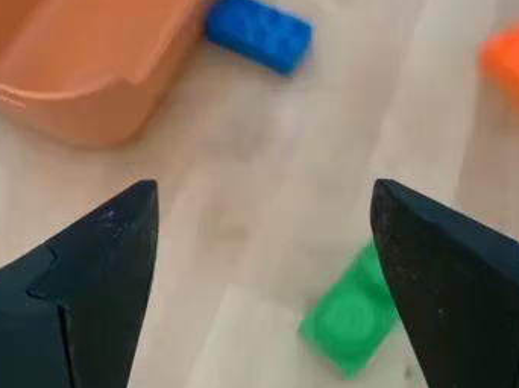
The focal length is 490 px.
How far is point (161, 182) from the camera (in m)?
0.283
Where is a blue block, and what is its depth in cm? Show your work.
Position in the image: (258, 31)
Endpoints: (246, 56), (269, 6)
Size in pixels = √((269 - 246)² + (56 - 6)²) = 55 px
Actual size ≈ 3.6 cm
Distance from the camera = focal length · actual size / size in pixels = 490 · 3.6 / 55 = 32.1 cm
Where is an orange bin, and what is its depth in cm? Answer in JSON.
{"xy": [49, 11], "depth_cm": 35.4}
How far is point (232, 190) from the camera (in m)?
0.276
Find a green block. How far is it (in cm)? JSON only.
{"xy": [352, 317], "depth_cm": 20.9}
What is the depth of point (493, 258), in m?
0.069
